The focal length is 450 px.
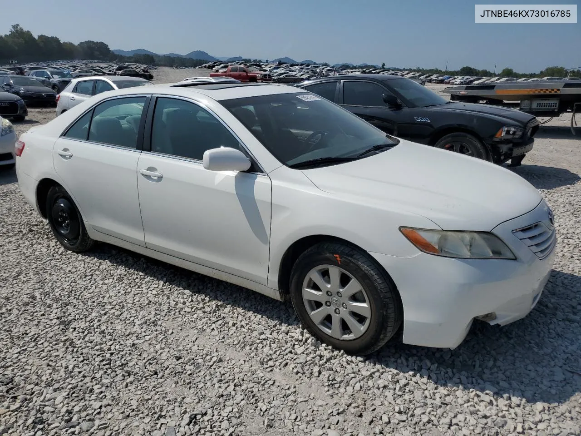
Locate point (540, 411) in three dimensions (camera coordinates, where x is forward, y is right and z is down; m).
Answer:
(2.39, 1.33, 1.03)

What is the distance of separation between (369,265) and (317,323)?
2.00 feet

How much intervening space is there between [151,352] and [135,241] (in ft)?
3.73

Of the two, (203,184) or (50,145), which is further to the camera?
(50,145)

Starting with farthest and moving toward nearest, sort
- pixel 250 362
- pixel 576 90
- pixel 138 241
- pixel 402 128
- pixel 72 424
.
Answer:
pixel 576 90
pixel 402 128
pixel 138 241
pixel 250 362
pixel 72 424

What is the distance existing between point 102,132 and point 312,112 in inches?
74.0

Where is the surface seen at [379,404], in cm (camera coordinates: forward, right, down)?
(249, 49, 103)

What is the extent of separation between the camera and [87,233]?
4277mm

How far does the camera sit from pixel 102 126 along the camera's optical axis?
4.03m

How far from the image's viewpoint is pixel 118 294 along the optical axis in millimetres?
3781

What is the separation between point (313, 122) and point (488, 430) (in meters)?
2.42

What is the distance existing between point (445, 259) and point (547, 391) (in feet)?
3.26

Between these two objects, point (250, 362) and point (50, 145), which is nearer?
point (250, 362)

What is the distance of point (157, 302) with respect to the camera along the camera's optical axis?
364cm

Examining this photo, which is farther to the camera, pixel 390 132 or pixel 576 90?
pixel 576 90

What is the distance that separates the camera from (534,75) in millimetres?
70812

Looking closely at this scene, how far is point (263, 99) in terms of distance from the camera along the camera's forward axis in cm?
361

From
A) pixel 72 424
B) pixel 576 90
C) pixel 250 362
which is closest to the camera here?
pixel 72 424

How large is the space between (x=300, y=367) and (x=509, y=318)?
126cm

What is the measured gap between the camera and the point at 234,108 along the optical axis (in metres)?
3.33

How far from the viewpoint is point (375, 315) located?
262 cm

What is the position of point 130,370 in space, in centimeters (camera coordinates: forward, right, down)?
(282, -100, 96)

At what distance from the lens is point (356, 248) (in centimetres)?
263
